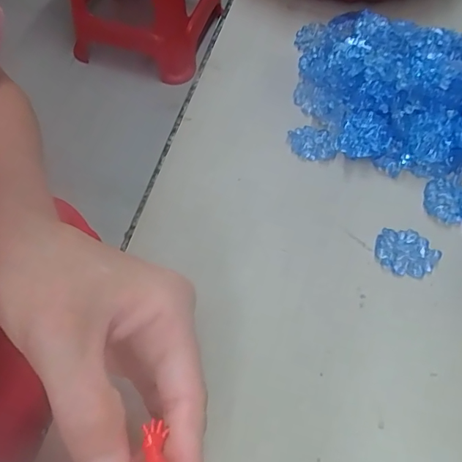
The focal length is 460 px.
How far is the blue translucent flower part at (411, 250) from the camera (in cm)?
29.1
